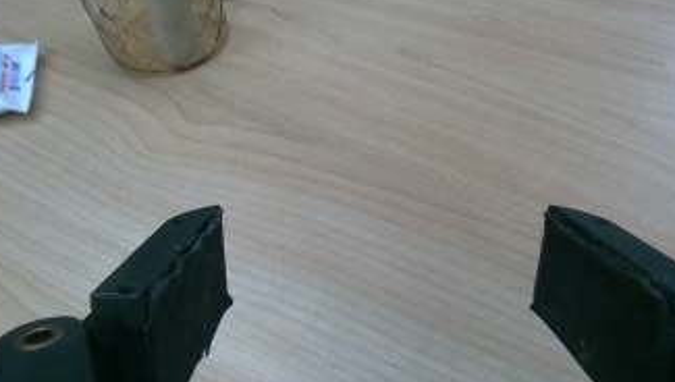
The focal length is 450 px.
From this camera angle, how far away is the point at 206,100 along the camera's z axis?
0.797ft

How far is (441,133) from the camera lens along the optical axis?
0.740 feet

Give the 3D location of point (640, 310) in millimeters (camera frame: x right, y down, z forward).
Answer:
(47, 19, 69)

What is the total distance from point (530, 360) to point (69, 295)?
17.3 cm

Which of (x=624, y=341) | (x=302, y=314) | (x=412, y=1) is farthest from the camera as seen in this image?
(x=412, y=1)

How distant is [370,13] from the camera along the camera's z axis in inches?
11.61

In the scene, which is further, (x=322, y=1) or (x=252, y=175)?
(x=322, y=1)

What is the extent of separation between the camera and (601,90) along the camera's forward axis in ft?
0.803

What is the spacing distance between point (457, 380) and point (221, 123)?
16.3 cm

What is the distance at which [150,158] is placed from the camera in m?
0.218

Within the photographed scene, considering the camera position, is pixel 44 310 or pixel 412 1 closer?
pixel 44 310

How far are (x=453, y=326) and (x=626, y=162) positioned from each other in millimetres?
124

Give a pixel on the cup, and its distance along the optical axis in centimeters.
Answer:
(158, 5), 22.8 centimeters

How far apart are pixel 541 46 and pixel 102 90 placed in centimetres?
25.4

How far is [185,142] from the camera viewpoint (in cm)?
22.4

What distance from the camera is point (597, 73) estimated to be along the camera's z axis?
0.834 feet

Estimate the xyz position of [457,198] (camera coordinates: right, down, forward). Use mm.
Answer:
(54, 3, 200)

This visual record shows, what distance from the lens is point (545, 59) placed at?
263 millimetres
